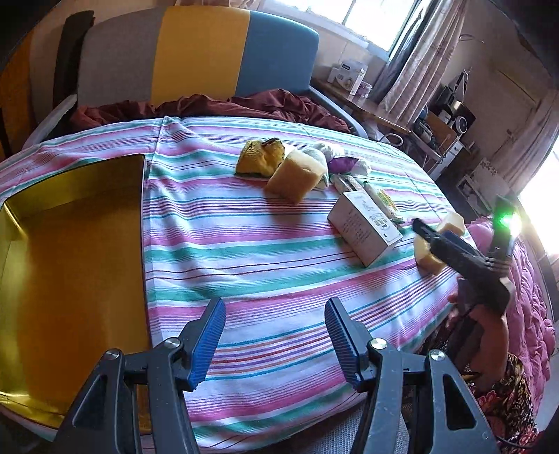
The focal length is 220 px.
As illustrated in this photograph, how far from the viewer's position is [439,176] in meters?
1.88

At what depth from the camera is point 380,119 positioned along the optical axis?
89.4 cm

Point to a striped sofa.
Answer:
[195,52]

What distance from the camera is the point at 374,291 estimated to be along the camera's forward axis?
0.26 meters

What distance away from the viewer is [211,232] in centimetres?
23.3

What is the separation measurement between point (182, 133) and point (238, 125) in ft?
0.44

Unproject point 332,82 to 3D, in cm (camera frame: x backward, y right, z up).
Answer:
(-106.8, 37.8, 105.4)

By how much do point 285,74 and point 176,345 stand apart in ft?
3.59

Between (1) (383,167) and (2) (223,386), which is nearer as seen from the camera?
(2) (223,386)

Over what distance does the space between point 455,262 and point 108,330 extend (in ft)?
1.15

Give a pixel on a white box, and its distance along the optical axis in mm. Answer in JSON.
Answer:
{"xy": [363, 227], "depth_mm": 262}

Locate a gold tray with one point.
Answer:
(70,244)

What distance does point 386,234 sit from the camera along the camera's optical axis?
251 millimetres

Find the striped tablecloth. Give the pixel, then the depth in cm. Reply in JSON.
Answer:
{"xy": [265, 251], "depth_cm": 24.0}

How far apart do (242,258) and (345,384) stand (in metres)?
0.17

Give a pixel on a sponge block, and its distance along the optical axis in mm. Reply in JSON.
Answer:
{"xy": [295, 176], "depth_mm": 271}

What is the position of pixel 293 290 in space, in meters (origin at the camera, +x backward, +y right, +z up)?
(-0.222, 0.019, -0.048)

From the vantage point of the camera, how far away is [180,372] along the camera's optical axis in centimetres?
6.3

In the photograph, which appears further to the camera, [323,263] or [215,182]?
[215,182]

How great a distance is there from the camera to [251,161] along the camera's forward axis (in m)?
0.29

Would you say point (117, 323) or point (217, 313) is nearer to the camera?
point (217, 313)

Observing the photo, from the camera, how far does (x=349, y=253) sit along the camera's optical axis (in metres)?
0.28
